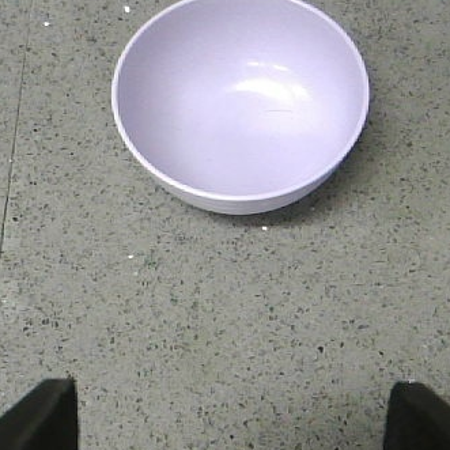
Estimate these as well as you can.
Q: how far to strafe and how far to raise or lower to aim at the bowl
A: Move the gripper 6mm right and 24mm up.
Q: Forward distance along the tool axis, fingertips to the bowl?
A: Roughly 307mm ahead of the tips.
